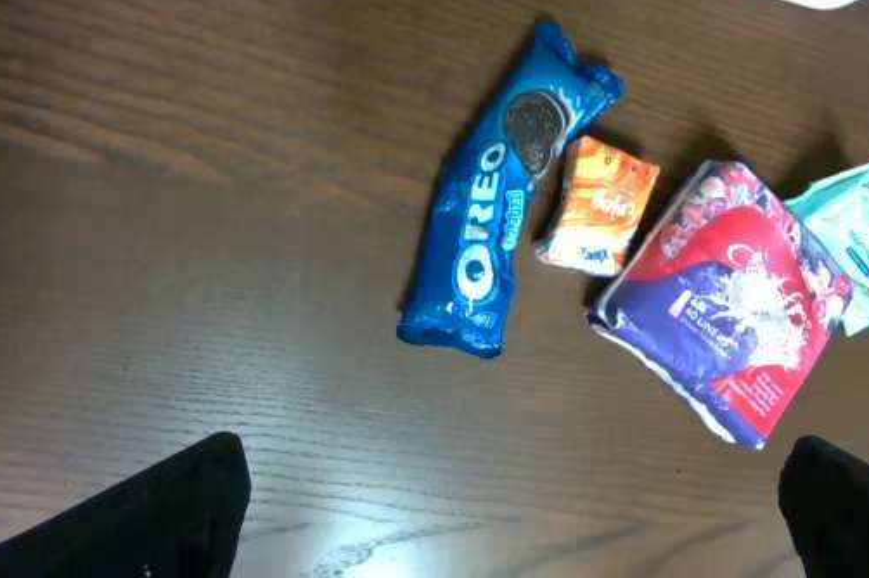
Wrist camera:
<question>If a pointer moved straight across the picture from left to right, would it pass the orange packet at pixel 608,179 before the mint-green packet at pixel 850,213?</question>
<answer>Yes.</answer>
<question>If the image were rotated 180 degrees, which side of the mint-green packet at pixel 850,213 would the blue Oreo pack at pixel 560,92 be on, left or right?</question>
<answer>Right.</answer>
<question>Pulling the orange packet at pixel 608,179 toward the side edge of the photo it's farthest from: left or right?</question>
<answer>Left.</answer>
